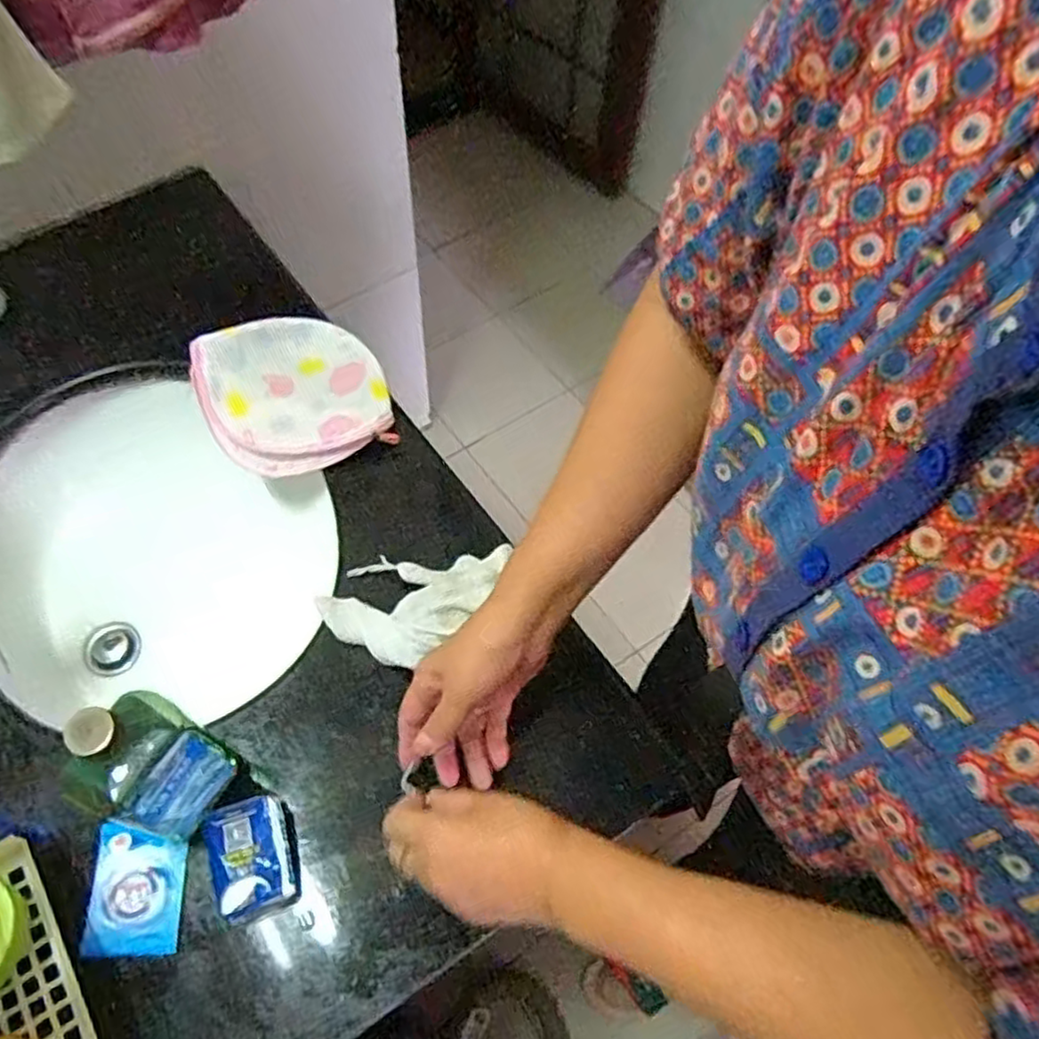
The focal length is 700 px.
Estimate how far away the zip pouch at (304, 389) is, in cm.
72.2
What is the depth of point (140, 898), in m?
0.523
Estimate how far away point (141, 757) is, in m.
0.457
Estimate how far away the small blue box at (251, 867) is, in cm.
52.7
